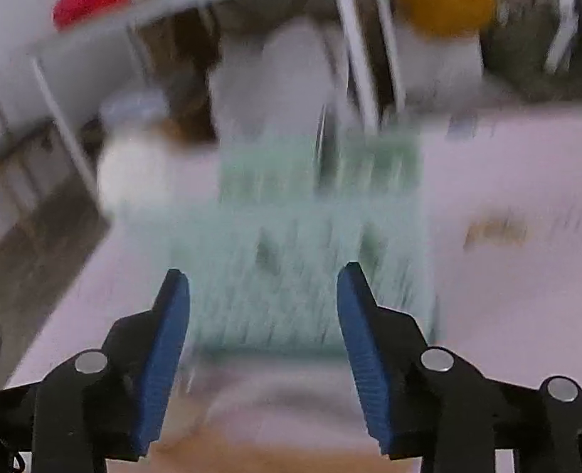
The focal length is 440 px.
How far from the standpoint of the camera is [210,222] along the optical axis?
24.6 centimetres

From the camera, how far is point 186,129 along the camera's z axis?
58.17 inches

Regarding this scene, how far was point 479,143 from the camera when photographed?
47.3 cm

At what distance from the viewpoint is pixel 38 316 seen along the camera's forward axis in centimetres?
119.8

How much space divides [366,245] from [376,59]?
1593mm

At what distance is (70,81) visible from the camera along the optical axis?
1.92 meters

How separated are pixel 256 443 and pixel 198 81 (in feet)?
5.13

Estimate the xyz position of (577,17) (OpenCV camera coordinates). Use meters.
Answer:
(1.325, -0.916, 1.482)

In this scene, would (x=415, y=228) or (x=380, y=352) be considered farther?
(x=415, y=228)

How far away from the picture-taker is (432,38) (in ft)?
5.00

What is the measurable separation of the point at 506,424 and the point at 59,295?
143.0 cm

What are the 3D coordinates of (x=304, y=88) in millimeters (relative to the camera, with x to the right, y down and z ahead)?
(55, -535, 1533)

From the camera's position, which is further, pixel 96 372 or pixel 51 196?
pixel 51 196

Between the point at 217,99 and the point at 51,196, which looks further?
the point at 51,196

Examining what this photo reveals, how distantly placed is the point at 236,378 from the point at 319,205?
16.0 centimetres

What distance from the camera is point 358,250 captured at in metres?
0.24

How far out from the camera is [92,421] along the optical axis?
69 millimetres

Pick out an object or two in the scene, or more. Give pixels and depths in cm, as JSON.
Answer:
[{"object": "blurred holder", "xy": [309, 243], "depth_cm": 24.3}]
